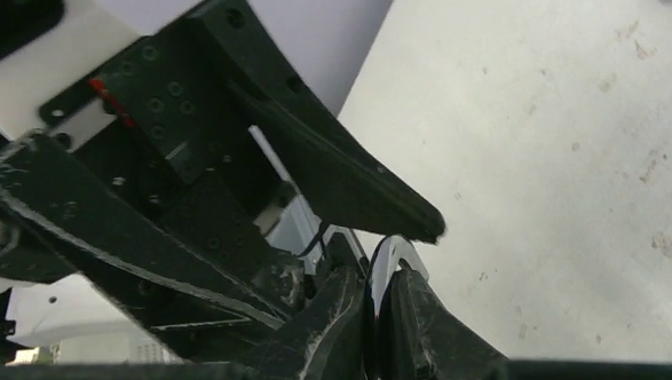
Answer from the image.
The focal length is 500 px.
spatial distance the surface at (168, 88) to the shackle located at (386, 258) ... 106 mm
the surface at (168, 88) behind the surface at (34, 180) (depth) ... 38 mm
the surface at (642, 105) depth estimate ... 316 mm
